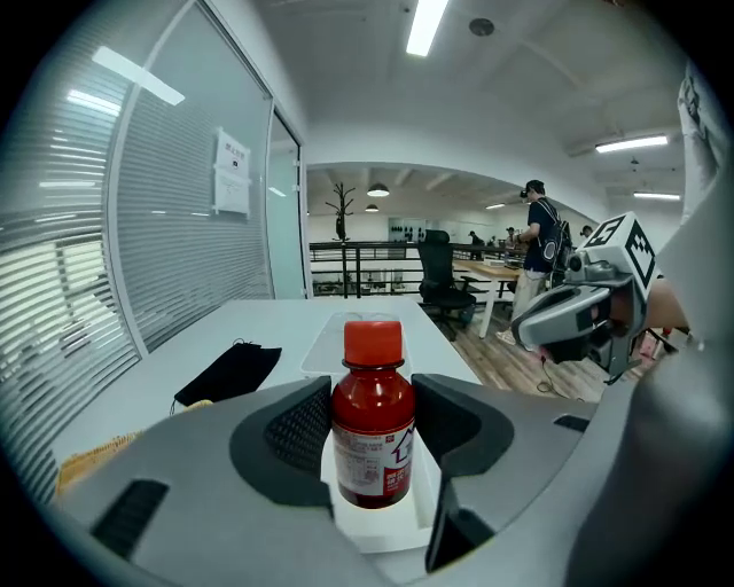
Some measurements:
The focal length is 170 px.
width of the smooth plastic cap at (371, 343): 1.1 inches
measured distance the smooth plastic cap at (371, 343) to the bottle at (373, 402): 1.1 inches
